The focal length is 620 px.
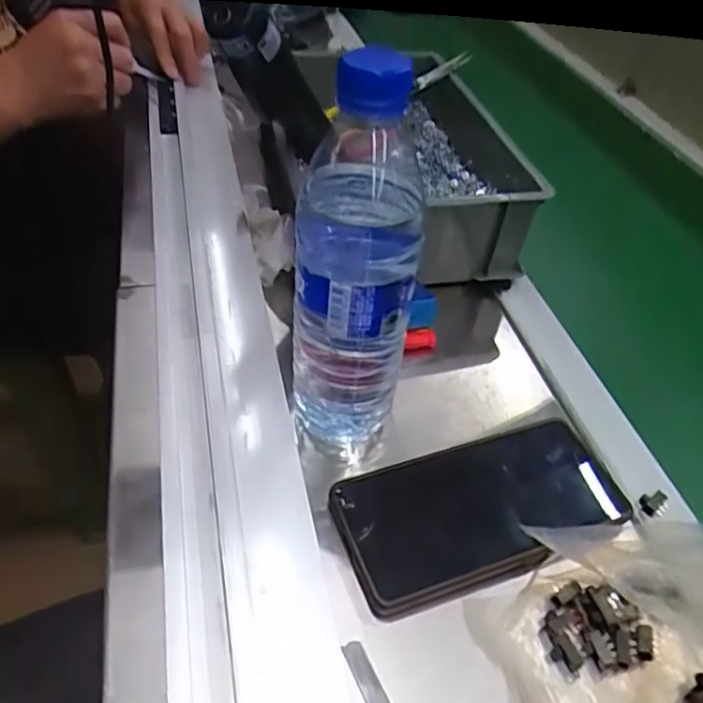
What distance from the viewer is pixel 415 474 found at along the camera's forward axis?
1.213 ft

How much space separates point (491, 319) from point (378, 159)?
28.5cm

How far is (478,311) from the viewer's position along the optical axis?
542mm

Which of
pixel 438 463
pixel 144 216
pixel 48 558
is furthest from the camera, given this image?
pixel 48 558

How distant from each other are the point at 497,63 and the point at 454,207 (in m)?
0.46

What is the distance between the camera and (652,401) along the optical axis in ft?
2.08

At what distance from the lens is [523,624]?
322mm

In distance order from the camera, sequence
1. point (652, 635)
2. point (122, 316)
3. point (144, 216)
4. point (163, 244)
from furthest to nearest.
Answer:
point (163, 244)
point (144, 216)
point (122, 316)
point (652, 635)

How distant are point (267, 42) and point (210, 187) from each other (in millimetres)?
451

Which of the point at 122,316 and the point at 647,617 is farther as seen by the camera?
the point at 122,316

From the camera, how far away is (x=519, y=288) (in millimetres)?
530

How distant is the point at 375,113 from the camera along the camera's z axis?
11.47 inches

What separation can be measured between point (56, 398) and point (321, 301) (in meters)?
1.15

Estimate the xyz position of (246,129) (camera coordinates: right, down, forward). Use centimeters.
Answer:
(-11.7, -24.7, 69.4)

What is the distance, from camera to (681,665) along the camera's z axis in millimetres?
309

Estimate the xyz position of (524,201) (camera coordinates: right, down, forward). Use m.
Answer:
(0.131, -0.113, 0.472)

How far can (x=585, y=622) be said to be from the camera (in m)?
0.32

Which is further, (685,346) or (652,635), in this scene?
(685,346)

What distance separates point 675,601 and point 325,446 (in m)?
0.21

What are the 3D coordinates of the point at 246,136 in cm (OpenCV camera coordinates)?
(-11.9, -24.4, 70.7)

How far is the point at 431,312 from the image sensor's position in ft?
1.51

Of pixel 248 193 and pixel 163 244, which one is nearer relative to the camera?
pixel 248 193

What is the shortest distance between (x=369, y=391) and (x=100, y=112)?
43.0 cm
